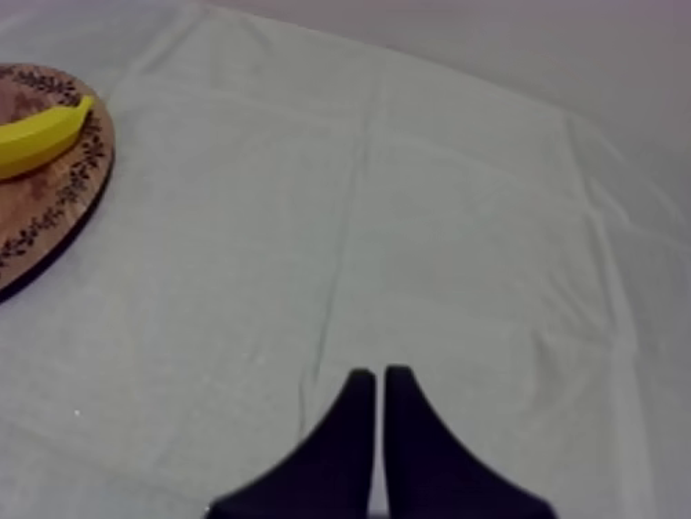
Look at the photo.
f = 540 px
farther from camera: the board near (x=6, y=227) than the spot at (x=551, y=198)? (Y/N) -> N
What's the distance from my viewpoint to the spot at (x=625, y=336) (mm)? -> 358 mm
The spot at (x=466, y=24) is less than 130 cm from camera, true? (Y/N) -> Y
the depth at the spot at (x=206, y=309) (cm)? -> 31.3 cm
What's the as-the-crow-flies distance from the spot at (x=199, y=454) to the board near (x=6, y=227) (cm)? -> 20.7 cm
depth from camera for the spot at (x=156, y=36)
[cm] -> 52.4 cm
